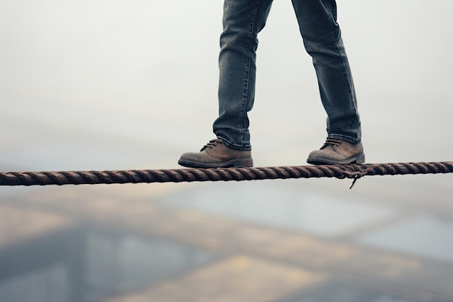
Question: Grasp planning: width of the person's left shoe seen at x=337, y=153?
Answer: 0.10 m.

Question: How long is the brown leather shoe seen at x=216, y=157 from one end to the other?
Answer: 0.28 m.

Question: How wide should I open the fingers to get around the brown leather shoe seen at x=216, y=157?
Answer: 0.11 m.

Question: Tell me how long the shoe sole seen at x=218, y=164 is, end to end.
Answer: 0.30 m.

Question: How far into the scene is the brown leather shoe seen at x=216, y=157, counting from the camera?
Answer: 4.40 m.

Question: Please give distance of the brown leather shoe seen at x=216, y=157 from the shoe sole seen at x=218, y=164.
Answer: 0.03 m.

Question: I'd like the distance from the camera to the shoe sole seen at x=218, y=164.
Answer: 4.40 m.

